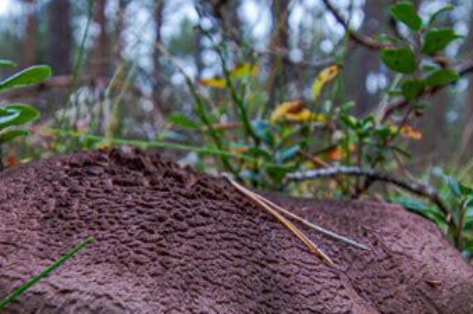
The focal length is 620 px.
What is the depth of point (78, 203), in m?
0.179
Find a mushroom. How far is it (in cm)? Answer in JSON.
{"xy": [205, 282], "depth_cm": 15.9}
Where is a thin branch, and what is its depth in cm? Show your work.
Location: (376, 177)
Edges: (291, 172), (447, 206)
Size in pixels = sqrt((447 - 291)^2 + (206 - 172)^2) = 160 px
True size ≈ 6.9 cm
Depth = focal length * true size / size in pixels = 620 * 6.9 / 160 = 26.7 cm
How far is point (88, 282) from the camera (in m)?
0.149
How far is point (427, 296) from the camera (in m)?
0.187
